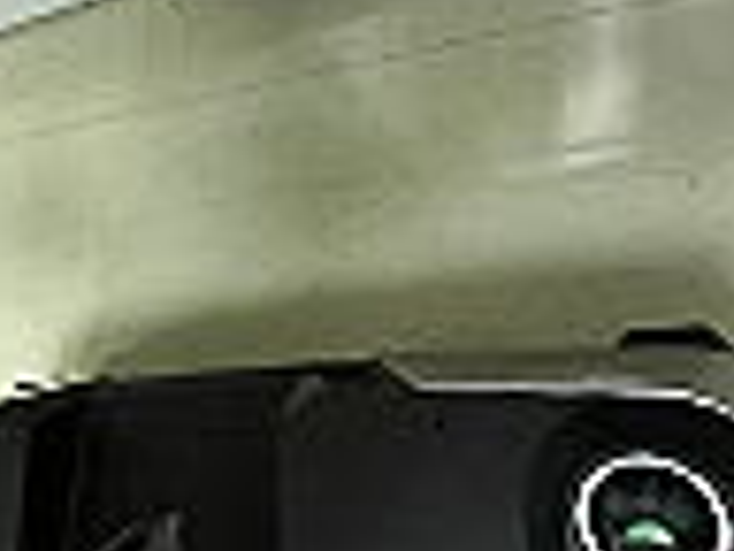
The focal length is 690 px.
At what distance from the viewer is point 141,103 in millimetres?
779

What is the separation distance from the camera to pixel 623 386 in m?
0.31

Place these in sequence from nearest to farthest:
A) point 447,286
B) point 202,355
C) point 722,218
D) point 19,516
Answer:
point 19,516, point 722,218, point 447,286, point 202,355

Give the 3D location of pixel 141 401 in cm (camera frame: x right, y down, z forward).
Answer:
(-15.7, 8.8, 46.9)

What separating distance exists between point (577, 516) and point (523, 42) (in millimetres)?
455

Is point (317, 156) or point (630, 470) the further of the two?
point (317, 156)

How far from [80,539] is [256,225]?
0.35 metres

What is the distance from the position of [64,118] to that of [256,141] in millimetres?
283

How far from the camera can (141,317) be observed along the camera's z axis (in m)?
0.75

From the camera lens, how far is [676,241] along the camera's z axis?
572mm

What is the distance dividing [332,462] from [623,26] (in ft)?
1.50

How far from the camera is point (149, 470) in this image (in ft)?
1.48

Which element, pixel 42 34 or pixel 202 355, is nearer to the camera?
pixel 202 355

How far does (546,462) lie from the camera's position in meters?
0.31

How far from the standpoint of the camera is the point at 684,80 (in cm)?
58.3

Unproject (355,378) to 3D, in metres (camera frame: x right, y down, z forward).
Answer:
(-0.007, 0.057, 0.386)

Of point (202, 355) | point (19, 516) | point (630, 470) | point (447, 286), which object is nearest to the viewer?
point (630, 470)

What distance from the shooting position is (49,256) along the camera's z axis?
0.81m

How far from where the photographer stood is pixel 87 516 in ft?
1.50

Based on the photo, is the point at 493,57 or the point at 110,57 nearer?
the point at 493,57

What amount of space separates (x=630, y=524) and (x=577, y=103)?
1.355 feet

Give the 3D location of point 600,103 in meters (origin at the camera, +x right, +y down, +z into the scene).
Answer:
(0.194, -0.146, 0.604)

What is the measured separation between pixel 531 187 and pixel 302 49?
0.28 m
